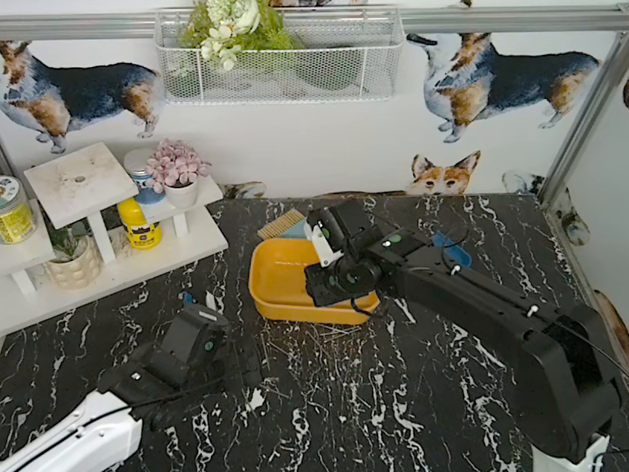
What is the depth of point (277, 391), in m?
0.95
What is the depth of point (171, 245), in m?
1.15
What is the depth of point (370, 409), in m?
0.93
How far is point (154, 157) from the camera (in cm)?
95.2
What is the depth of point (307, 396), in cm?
94.4
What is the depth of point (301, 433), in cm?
90.2
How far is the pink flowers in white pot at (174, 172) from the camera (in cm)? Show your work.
Edge pixels: (150, 157), (197, 186)
Physical size ≈ 9.4 cm
Size in the image = √((197 − 150)² + (186 − 157)²) = 55 px
Focal length ≈ 550 px
Depth = focal length × physical size / size in the image = 550 × 9.4 / 55 = 94.0 cm
